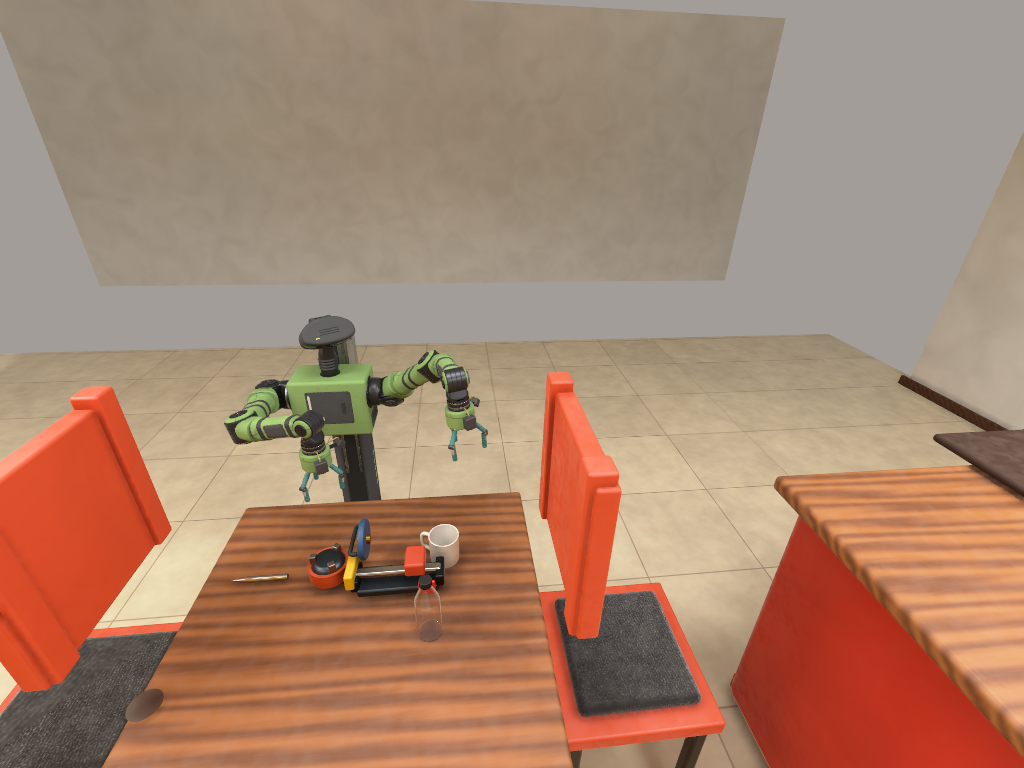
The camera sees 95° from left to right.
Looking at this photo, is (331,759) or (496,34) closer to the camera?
(331,759)

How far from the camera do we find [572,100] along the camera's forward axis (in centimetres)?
598.7

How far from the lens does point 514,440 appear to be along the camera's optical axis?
10.831 ft

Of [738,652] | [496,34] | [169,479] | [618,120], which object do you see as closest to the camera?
[738,652]

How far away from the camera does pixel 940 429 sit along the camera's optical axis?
139.86 inches

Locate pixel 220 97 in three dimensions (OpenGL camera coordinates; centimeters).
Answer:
(-345.9, 339.9, -556.1)

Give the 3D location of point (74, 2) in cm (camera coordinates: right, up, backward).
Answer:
(-470.2, 410.0, -503.7)

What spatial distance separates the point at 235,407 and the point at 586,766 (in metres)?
3.327

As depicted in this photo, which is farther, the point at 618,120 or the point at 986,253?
the point at 618,120

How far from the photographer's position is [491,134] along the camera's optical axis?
19.884 ft

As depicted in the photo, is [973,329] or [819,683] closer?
[819,683]

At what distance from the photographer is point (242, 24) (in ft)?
17.315

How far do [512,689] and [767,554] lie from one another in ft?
6.193

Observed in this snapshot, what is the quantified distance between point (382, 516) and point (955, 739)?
150.5 centimetres

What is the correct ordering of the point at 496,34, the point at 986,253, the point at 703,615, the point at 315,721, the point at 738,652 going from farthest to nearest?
the point at 496,34 > the point at 986,253 > the point at 703,615 > the point at 738,652 > the point at 315,721

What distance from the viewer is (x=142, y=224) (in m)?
6.084

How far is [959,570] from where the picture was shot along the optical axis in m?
1.100

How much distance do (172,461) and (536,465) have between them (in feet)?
7.674

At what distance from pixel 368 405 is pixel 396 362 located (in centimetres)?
277.2

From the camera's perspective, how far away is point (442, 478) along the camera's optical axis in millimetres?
2915

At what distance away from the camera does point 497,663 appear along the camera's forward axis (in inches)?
45.03

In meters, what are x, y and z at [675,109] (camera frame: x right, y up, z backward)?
(2.152, 3.613, -6.168)

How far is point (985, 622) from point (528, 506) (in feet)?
6.420
